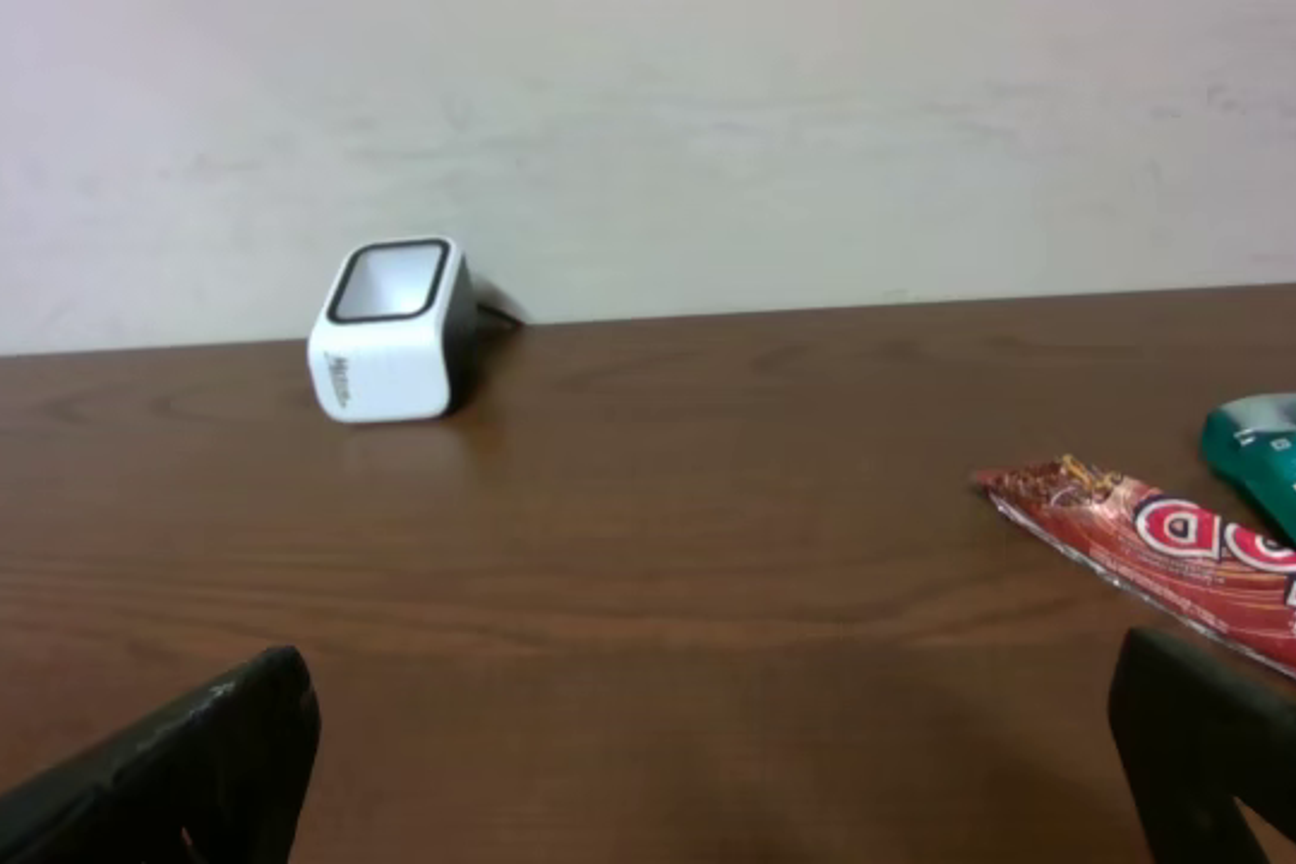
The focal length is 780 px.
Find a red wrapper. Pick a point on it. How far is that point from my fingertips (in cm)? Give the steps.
Where the fingertips would meet: pixel (699, 714), depth ≈ 9.5 cm
Red wrapper: pixel (1254, 596), depth ≈ 28.3 cm
Ahead = object depth - fingertip depth = 28.3 - 9.5 = 18.8 cm
Right of the fingertips ≈ 20.3 cm
Down from the fingertips ≈ 2.7 cm
Straight-line distance = √(ahead² + right² + down²) = √(18.8² + 20.3² + 2.7²) = 27.8 cm
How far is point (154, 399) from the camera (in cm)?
56.8
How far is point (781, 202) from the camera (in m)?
0.563
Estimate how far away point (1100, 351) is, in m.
0.500
